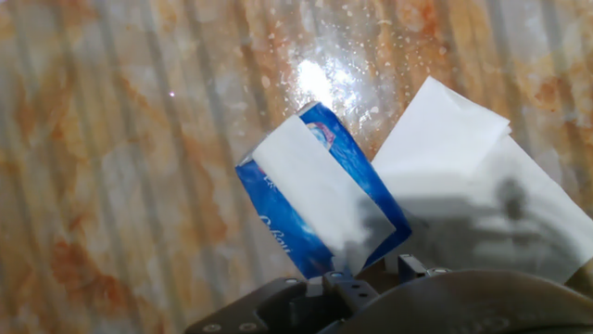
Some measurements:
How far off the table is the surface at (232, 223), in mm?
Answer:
Its height is 0 mm.
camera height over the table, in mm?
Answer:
The camera is at 404 mm.
